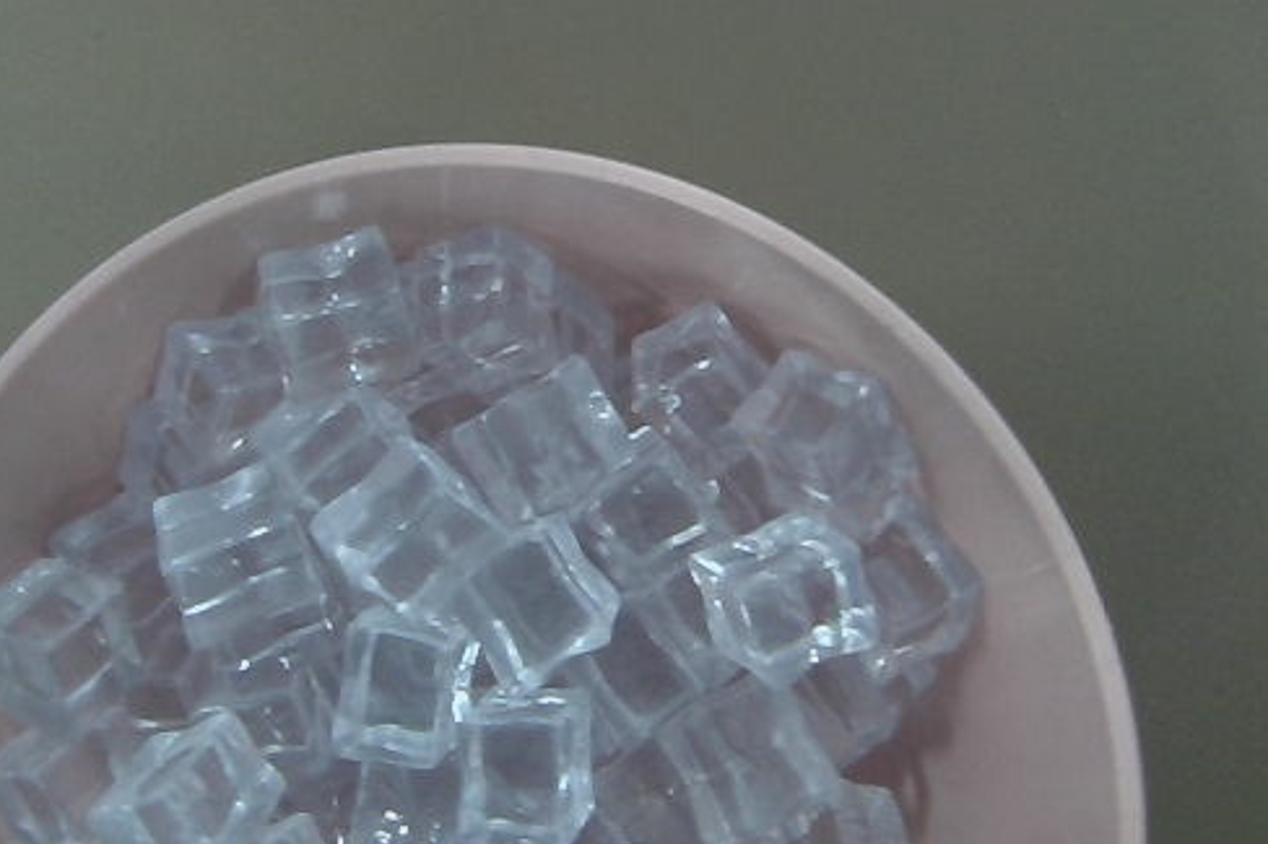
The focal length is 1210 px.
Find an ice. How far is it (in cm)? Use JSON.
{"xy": [526, 746], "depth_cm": 21.6}
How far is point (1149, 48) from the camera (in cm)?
27.0
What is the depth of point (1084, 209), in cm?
26.9
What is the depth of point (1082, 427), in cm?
26.7
